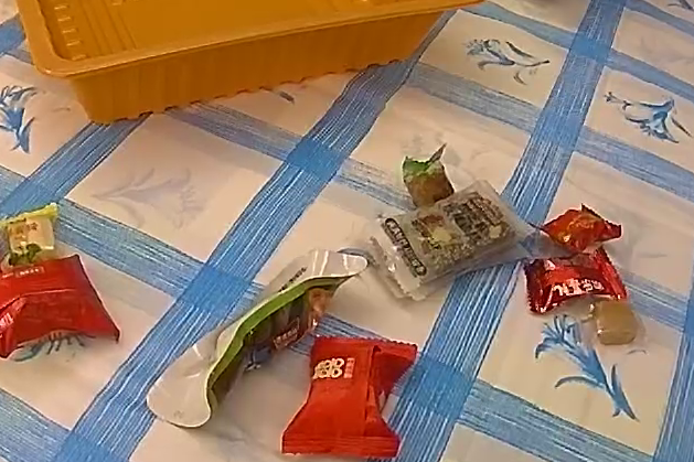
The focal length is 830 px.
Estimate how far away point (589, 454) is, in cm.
36.6
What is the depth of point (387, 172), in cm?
46.8
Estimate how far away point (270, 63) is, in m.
0.473
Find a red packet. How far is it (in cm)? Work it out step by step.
Location: (353, 374)
Opposite edges: (338, 455), (360, 339)
Size in pixels = √((360 - 338)² + (455 - 339)²) = 118 px
True size ≈ 5.2 cm
Depth = focal length × true size / size in pixels = 830 × 5.2 / 118 = 36.6 cm
